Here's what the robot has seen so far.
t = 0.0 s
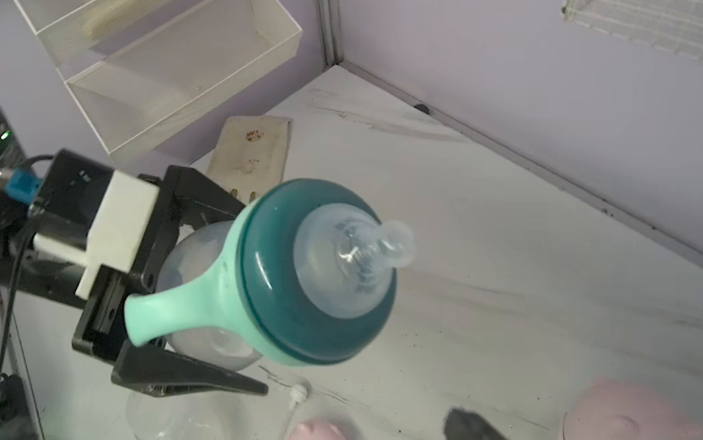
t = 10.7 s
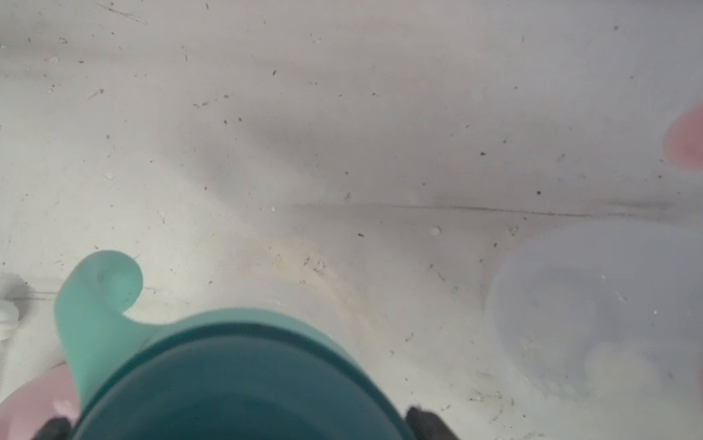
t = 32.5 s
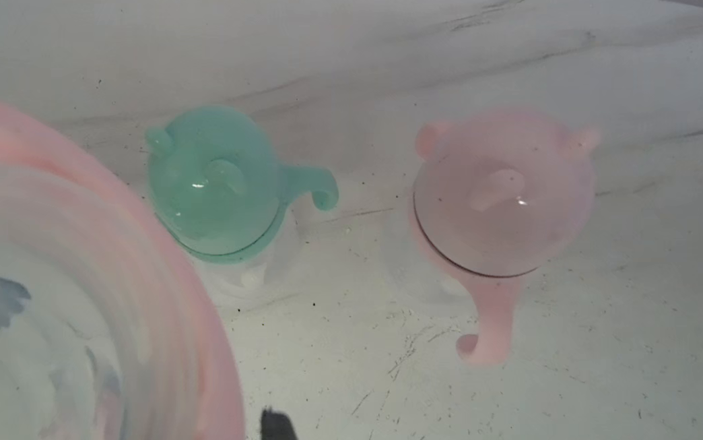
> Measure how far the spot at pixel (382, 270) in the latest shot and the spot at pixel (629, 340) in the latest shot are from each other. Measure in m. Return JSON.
{"estimate_m": 0.165}
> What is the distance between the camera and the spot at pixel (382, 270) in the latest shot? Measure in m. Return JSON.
{"estimate_m": 0.371}
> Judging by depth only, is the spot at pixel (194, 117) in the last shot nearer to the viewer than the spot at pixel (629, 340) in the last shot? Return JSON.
{"estimate": true}
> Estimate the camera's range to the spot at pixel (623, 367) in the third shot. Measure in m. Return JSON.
{"estimate_m": 0.368}
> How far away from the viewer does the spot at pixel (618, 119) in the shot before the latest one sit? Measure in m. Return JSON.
{"estimate_m": 0.239}
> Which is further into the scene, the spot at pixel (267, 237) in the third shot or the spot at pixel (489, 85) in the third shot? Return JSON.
{"estimate": "spot at pixel (489, 85) in the third shot"}
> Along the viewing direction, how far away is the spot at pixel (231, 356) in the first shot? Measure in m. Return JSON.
{"estimate_m": 0.234}
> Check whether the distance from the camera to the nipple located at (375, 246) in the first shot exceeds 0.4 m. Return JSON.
{"estimate": false}
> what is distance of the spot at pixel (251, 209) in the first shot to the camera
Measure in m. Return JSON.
{"estimate_m": 0.168}
